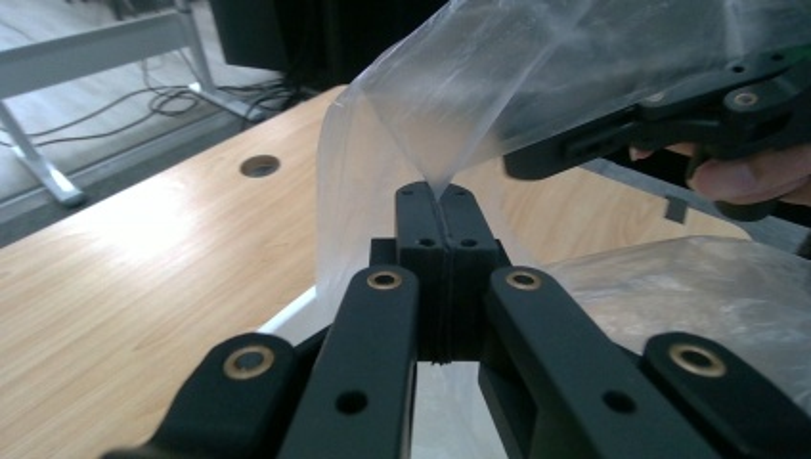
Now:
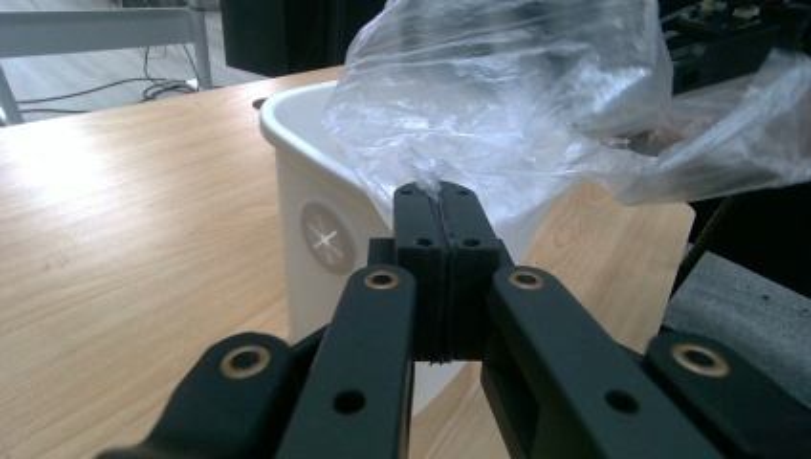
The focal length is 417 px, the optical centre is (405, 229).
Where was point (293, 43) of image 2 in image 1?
[289, 33]
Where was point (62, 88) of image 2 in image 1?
[71, 113]
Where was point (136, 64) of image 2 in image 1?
[137, 74]
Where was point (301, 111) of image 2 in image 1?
hidden
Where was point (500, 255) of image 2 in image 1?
on the gripper
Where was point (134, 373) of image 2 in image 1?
out of view
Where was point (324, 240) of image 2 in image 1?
out of view
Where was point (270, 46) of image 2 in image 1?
[266, 40]
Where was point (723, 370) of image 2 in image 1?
on the gripper
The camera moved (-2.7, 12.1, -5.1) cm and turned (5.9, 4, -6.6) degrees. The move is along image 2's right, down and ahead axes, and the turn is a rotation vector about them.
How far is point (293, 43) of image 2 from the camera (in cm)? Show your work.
Match in image 1: (289, 33)
Lens distortion: small
With the camera's turn undone = (289, 33) rotated by (-5.9, -4, 6.6) degrees = (283, 67)
Shift in y = 67 − 43 = 24 px
Pixels from centre = 67 − 229 = -162 px
Depth = (focal length × move down − pixels from centre × move ahead) ÷ shift = (417 × 12.1 − (-162) × (-5.1)) ÷ 24 = (5045.7 − 826.2) ÷ 24 = 4219.5 ÷ 24 = 175.8 cm
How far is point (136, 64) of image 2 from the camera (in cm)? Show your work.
Match in image 1: (137, 74)
Lens distortion: small
With the camera's turn undone = (137, 74) rotated by (-5.9, -4, 6.6) degrees = (123, 84)
Shift in y = 84 − 64 = 20 px
Pixels from centre = 84 − 229 = -145 px
Depth = (focal length × move down − pixels from centre × move ahead) ÷ shift = (417 × 12.1 − (-145) × (-5.1)) ÷ 20 = (5045.7 − 739.5) ÷ 20 = 4306.2 ÷ 20 = 215.3 cm
